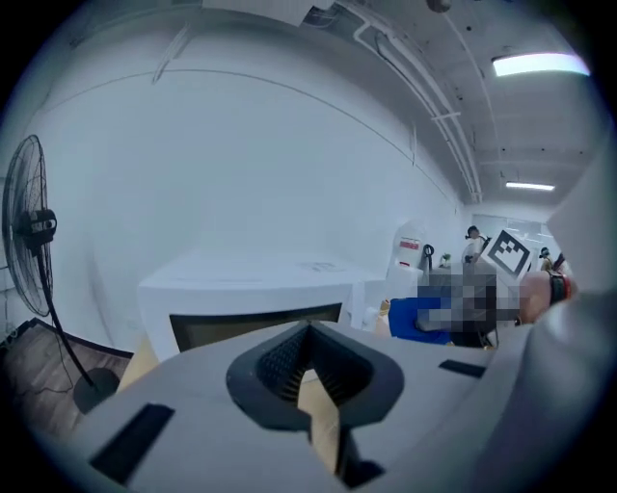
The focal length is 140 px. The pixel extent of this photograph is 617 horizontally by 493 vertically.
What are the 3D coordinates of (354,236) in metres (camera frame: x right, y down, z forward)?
(0.367, -0.095, 1.154)

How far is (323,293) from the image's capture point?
231 mm

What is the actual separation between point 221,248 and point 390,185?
1.548m

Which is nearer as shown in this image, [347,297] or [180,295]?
[180,295]

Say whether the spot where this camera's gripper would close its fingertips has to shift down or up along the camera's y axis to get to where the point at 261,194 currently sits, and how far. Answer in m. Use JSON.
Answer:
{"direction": "up", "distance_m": 0.370}

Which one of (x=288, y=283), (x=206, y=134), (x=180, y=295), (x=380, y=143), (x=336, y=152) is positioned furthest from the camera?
(x=380, y=143)

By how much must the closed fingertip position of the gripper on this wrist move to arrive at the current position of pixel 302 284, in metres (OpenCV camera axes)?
(-0.019, 0.002, 0.107)

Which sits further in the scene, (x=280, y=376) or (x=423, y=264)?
(x=423, y=264)

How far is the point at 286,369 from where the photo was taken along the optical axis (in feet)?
0.242

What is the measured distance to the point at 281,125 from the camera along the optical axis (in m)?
0.798

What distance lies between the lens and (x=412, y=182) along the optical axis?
1.442 meters

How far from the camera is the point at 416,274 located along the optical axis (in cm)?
127.2

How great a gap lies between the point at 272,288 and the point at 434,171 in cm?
281.4

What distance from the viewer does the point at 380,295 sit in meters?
0.299

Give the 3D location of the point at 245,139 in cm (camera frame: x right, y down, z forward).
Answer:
(-38.8, -66.4, 72.3)

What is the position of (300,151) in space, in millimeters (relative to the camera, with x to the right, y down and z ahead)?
(-60, -650, 875)

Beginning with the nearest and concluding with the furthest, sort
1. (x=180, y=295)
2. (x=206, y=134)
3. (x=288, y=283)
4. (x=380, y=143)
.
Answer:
1. (x=180, y=295)
2. (x=288, y=283)
3. (x=206, y=134)
4. (x=380, y=143)

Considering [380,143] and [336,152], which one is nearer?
[336,152]

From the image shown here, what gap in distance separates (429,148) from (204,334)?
118.00 inches

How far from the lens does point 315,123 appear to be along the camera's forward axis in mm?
890

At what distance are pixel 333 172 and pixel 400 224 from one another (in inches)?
37.70

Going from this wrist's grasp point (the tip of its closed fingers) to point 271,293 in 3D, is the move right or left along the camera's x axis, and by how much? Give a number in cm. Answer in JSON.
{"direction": "left", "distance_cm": 6.0}

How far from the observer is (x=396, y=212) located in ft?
4.440

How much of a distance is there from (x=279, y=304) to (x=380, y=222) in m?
1.315

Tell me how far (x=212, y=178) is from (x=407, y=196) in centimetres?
181.3

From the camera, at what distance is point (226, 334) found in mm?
177

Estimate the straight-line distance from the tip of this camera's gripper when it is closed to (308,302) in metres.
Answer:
0.117
